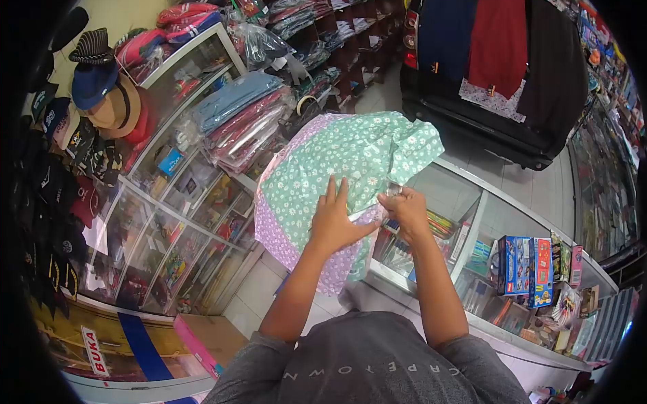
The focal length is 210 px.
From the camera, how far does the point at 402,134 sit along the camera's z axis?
1.511ft

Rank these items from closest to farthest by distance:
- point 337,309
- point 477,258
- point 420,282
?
point 420,282 < point 477,258 < point 337,309

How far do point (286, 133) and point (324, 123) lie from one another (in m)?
0.130

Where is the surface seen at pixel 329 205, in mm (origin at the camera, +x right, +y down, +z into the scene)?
(13, 8, 450)

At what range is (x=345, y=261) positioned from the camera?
460 millimetres

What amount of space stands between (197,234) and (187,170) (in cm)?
41.3

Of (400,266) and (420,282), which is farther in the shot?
(400,266)

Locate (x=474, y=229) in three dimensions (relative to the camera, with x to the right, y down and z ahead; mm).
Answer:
(385, 72, 432)

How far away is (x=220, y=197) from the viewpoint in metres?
1.287

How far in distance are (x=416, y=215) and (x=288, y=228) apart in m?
0.318

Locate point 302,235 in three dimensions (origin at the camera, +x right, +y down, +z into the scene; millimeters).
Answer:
(-54, 84, 524)

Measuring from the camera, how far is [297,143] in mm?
607

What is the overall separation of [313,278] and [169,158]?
0.902m

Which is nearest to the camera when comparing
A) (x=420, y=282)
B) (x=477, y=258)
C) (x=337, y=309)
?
(x=420, y=282)

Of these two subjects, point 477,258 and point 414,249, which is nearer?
point 414,249

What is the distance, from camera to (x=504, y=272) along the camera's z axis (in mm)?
331

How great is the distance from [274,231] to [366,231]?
0.268 meters

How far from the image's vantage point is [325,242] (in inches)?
15.83

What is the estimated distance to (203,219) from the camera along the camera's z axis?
120.4 centimetres

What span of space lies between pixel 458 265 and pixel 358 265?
0.818 ft

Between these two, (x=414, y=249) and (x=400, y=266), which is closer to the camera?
(x=414, y=249)

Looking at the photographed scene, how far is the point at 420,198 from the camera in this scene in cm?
40.9

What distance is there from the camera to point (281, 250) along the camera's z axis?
558 mm
